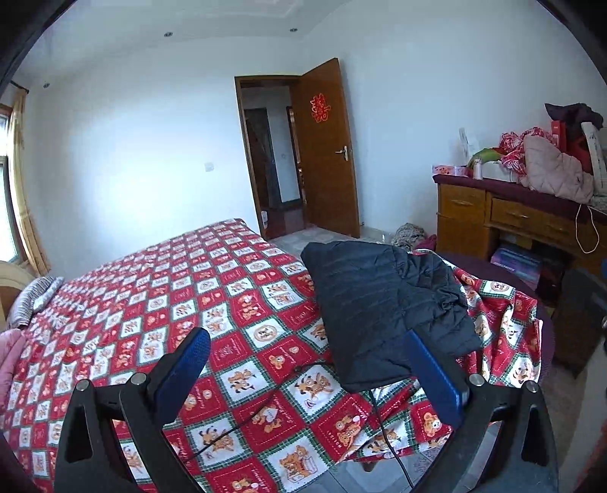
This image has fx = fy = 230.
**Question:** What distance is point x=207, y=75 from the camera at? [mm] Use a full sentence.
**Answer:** The camera is separated from point x=207, y=75 by 1737 mm.

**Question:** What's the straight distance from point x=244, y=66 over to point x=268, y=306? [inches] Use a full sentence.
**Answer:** From point x=244, y=66 to point x=268, y=306 it is 107.9 in.

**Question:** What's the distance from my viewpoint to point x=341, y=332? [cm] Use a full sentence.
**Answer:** The depth of point x=341, y=332 is 39.6 cm.

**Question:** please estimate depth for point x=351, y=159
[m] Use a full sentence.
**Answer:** The depth of point x=351, y=159 is 2.136 m.

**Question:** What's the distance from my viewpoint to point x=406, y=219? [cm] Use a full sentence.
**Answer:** Looking through the camera, point x=406, y=219 is about 196.9 cm away.

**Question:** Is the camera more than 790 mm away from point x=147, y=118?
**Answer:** Yes

